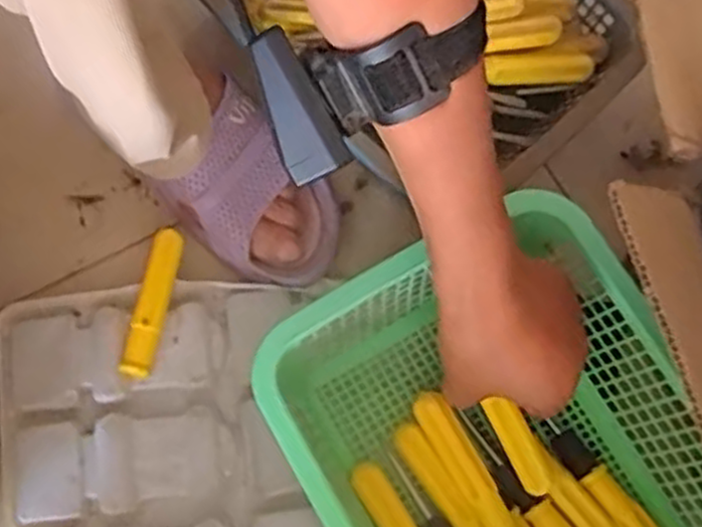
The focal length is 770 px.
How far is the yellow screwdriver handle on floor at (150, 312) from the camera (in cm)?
49.2
